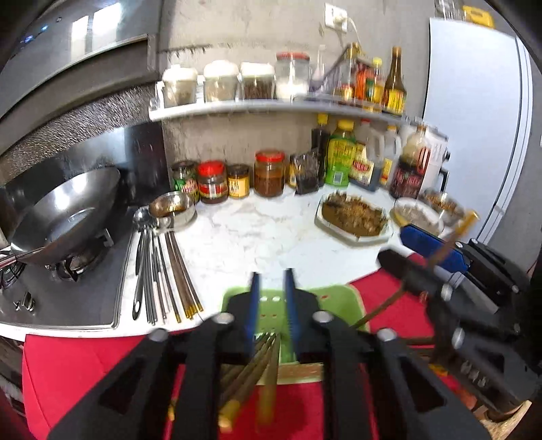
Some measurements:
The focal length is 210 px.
- Estimate the extra distance from the camera to the spot at [194, 125] compared with the spot at [415, 324]. Reply in plain English.
- Just about 209 mm.
- Estimate the extra distance from the camera to the spot at [379, 207] compared with the spot at [187, 95]. Reply in plain English.
- Just about 190 mm.
- Quick one: depth of the spot at [179, 134]? Reply in plain English.
- The depth is 501 mm.
- Distance of the spot at [321, 239] from the lens? Reply in plain English.
- Around 489 mm.
- Please estimate how far the spot at [321, 239] lies from the spot at [187, 95]. Reply in plain English.
- Straight line: 466 mm.
- Tell me the distance from the viewpoint to the spot at [104, 147]. Reply in plain English.
- It's roughly 421 mm from the lens.
